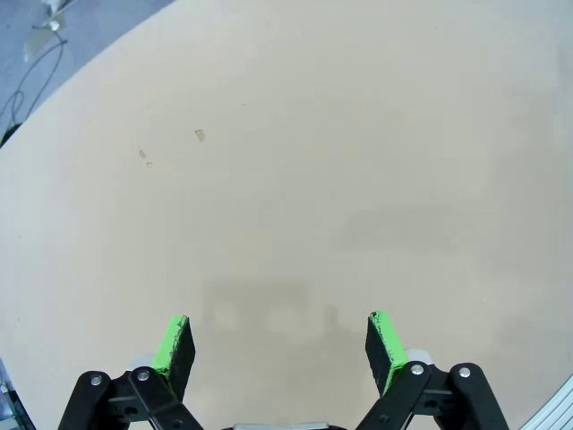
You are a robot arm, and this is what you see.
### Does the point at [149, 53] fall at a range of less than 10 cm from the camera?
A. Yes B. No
B

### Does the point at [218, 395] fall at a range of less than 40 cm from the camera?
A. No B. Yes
B

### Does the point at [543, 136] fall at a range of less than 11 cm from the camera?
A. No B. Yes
A

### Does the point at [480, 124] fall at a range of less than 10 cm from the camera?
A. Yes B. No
B

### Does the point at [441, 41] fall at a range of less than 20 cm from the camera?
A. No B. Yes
A

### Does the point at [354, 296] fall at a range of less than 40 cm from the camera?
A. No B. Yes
B

